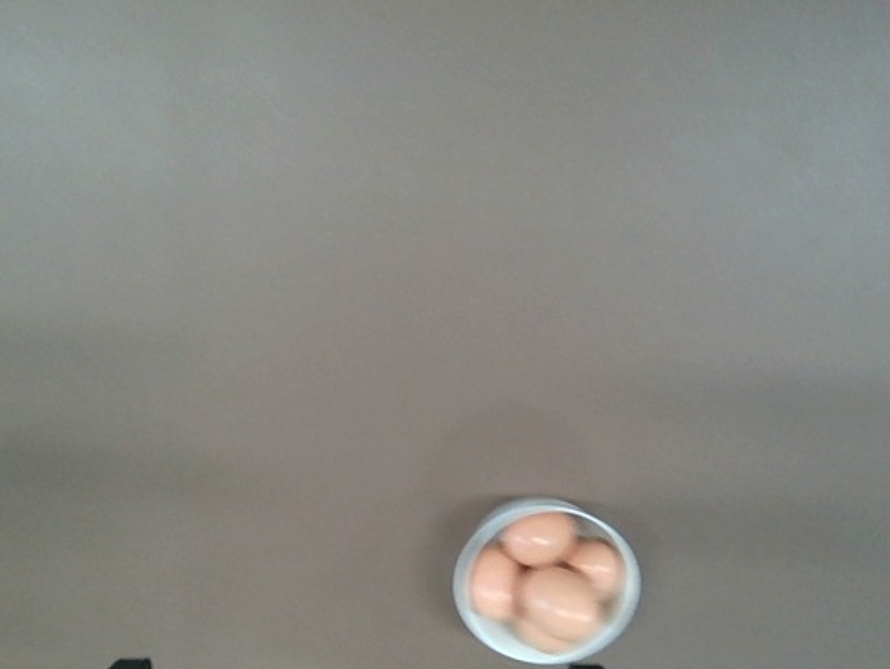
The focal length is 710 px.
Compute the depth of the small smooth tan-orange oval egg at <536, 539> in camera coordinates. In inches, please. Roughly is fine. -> 18
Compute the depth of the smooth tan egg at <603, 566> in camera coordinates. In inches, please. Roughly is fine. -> 19
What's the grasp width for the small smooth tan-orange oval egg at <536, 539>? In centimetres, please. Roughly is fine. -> 3
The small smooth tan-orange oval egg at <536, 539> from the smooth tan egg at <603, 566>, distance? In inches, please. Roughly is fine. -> 2
